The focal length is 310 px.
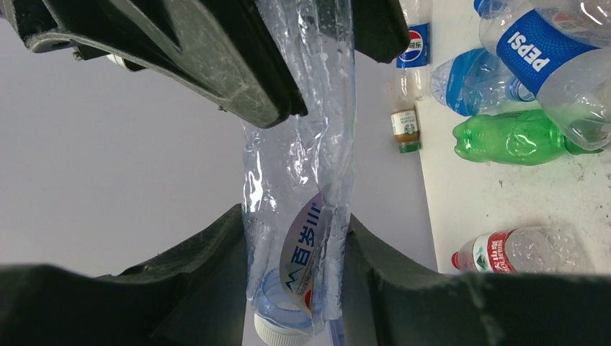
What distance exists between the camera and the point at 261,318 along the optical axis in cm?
12.4

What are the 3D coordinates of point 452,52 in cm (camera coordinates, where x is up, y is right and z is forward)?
(20.2, 24.2, 50.2)

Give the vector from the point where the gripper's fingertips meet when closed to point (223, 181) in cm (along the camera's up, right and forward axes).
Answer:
(0.7, -17.3, 54.4)

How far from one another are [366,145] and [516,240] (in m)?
0.41

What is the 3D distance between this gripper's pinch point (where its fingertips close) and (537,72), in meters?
0.26

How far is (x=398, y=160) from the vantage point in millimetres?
733

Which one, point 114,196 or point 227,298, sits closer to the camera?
point 227,298

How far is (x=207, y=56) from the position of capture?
0.08 meters

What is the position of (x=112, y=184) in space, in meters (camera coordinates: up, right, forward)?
(-0.017, -0.411, 0.663)

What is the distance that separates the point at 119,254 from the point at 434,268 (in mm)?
721

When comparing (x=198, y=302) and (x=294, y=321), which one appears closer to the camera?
(x=198, y=302)

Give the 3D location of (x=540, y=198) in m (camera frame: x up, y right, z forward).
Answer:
(-0.026, 0.283, 0.369)

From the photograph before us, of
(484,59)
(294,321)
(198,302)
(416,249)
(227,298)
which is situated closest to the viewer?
(198,302)

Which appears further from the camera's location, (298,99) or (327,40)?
(327,40)

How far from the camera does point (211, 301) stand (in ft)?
0.28

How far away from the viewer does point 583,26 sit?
9.78 inches

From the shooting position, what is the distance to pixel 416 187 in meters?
0.74

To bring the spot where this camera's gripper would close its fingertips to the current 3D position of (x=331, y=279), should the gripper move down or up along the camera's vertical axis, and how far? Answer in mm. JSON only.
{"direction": "down", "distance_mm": 24}

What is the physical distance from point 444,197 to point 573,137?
1.239 feet

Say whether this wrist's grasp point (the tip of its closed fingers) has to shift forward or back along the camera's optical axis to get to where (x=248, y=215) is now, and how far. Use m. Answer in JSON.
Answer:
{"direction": "back", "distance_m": 0.028}

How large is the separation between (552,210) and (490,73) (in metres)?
0.18

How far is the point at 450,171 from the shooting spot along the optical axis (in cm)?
58.1

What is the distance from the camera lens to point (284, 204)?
0.12 meters

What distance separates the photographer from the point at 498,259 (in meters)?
0.38

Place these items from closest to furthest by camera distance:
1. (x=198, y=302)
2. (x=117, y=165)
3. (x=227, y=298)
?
(x=198, y=302) → (x=227, y=298) → (x=117, y=165)

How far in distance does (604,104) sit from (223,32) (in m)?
0.30

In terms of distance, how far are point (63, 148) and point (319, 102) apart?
2.423ft
